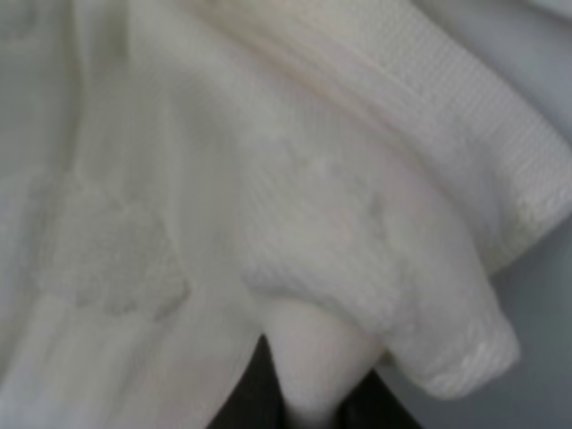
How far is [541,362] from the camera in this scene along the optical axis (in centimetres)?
13.8

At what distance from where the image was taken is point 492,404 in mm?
142

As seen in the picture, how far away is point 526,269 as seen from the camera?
0.131 m

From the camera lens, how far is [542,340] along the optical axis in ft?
0.448

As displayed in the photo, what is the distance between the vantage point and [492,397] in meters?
0.142

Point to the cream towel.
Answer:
(295, 197)

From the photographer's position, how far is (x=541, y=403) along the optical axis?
0.141 meters

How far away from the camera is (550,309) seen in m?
0.134
